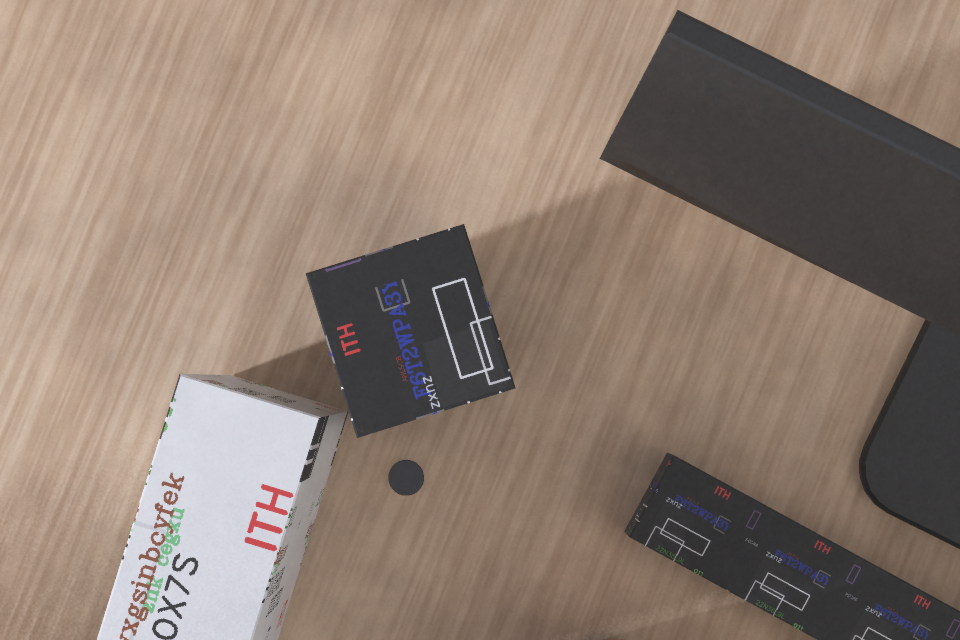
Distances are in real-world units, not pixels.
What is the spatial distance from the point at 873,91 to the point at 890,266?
0.275 m

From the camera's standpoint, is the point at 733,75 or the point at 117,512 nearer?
the point at 733,75

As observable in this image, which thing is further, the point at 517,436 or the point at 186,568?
the point at 517,436

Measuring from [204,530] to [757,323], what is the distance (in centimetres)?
33.6

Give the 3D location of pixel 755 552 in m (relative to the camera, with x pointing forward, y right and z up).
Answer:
(1.110, 0.134, -0.113)

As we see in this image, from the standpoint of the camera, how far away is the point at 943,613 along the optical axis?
110.9 centimetres

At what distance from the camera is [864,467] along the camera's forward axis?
1.142m

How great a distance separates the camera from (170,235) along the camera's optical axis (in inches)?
45.47

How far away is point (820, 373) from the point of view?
115.3 centimetres

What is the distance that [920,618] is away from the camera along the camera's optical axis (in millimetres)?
1109

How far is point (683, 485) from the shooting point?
1111 millimetres

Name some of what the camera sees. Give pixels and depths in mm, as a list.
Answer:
- box [410,330]: 954 mm

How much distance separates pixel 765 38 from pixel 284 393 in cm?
30.2

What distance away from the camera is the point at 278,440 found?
95.3 cm

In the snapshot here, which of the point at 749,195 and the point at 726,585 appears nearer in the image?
the point at 749,195

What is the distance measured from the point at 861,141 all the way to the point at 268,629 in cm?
46.8

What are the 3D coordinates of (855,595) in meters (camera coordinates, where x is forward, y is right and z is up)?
(1.109, 0.182, -0.134)

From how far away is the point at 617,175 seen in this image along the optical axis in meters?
1.156
